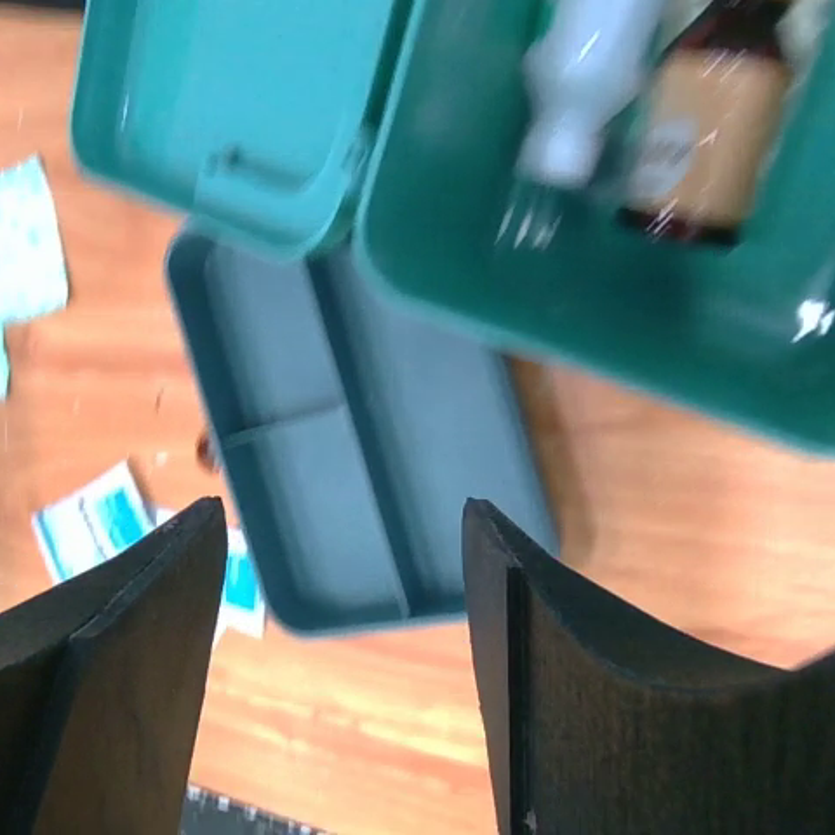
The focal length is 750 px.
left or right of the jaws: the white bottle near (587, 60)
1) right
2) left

1) right

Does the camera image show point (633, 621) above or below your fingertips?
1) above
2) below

2) below

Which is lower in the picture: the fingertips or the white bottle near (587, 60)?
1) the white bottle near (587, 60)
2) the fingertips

2) the fingertips

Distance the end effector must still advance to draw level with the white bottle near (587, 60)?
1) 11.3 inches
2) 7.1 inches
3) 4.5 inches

2) 7.1 inches

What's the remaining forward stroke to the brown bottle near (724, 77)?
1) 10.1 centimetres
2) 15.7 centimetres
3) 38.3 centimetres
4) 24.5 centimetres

2) 15.7 centimetres

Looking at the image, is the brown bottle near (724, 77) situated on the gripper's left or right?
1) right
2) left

1) right

